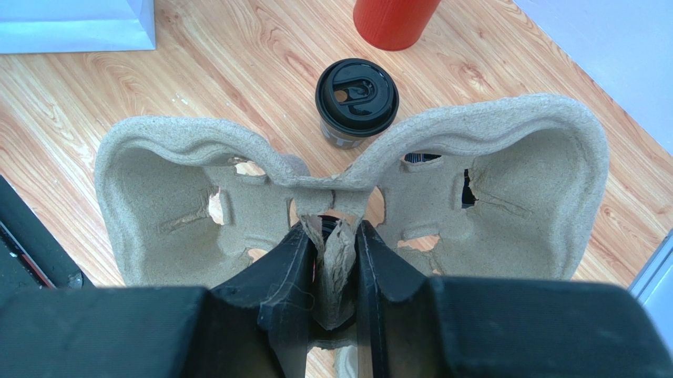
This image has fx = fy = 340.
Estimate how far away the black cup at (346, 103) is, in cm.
35.7
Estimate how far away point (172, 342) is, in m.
0.03
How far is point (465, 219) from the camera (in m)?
0.17
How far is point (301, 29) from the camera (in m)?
0.47
